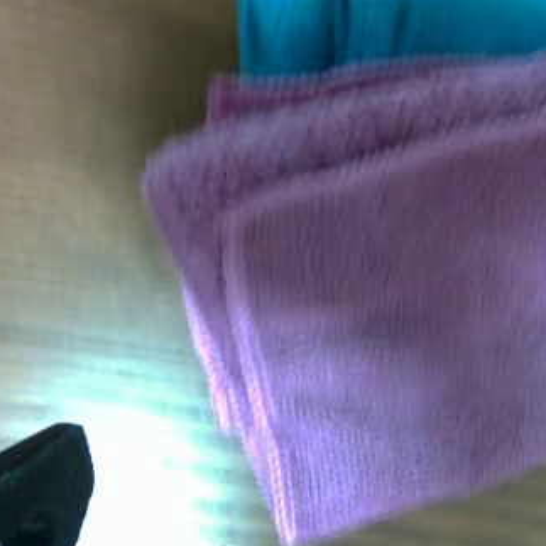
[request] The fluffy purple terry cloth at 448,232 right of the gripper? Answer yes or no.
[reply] Yes
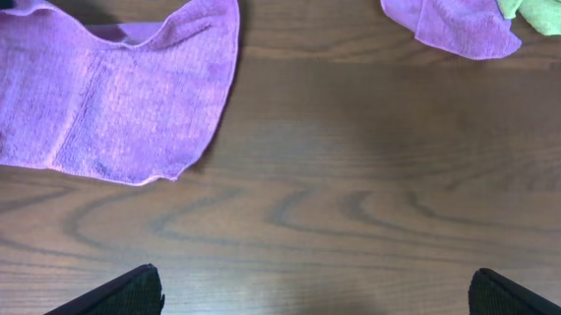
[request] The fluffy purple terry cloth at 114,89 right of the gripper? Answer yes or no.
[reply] No
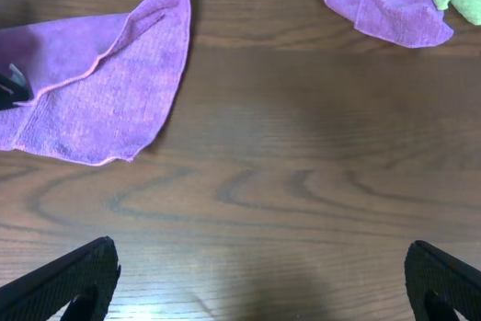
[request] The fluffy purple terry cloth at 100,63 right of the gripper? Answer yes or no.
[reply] No
